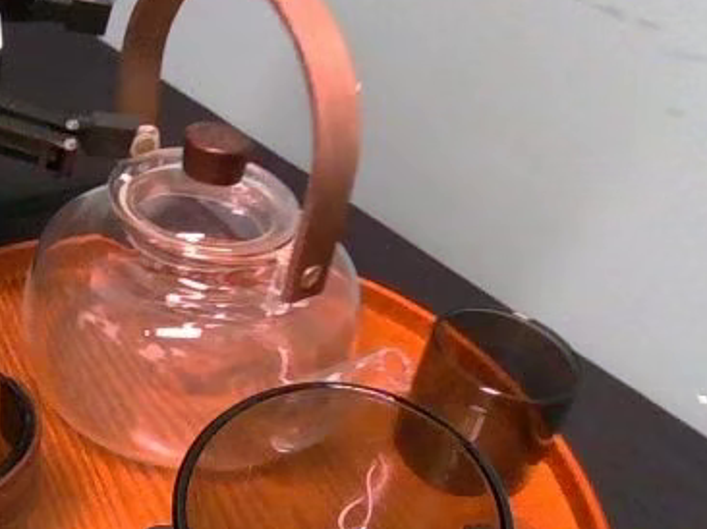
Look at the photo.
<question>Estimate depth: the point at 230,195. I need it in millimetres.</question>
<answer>298 millimeters</answer>
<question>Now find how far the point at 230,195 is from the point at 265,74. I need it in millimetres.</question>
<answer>351 millimeters</answer>
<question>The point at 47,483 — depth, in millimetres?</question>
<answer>277 millimeters</answer>
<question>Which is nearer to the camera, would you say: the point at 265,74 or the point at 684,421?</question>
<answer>The point at 684,421</answer>
